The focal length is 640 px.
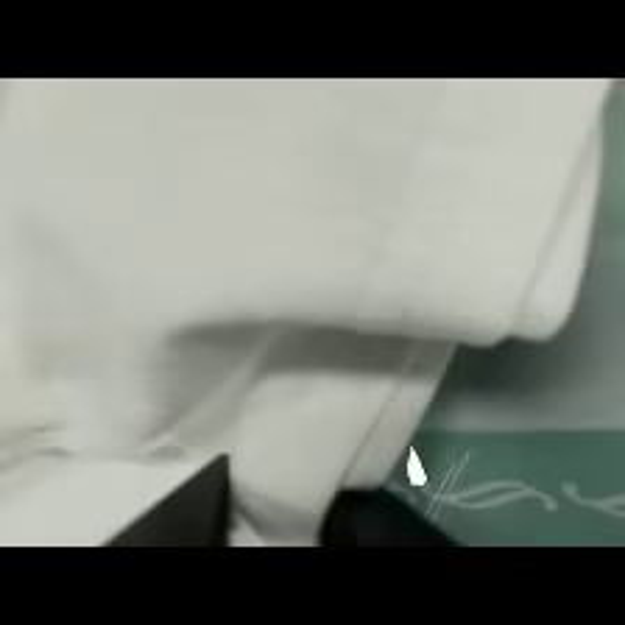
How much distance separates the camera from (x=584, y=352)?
12.4 cm

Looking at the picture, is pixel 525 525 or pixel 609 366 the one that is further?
pixel 525 525

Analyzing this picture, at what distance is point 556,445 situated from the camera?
14.2cm

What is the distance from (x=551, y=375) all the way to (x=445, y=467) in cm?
4.2

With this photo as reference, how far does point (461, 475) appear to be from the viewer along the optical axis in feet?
0.528

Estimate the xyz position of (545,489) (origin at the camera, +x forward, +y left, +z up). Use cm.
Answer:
(14.9, -6.4, -3.3)

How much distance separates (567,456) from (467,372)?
2.8 centimetres

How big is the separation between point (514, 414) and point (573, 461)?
0.016 metres

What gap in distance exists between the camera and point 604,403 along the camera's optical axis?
0.428ft

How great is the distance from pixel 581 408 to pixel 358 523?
5.4 centimetres

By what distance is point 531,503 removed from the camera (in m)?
0.154

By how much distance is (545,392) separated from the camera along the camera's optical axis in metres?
0.136

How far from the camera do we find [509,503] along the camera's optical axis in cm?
15.7

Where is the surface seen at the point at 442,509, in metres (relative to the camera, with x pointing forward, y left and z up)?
(0.171, -0.046, -0.043)

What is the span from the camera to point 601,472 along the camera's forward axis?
139mm

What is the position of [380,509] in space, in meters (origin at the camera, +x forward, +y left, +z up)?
(0.151, -0.026, -0.038)

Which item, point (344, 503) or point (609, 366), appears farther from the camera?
point (344, 503)

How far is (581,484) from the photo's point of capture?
5.64 inches
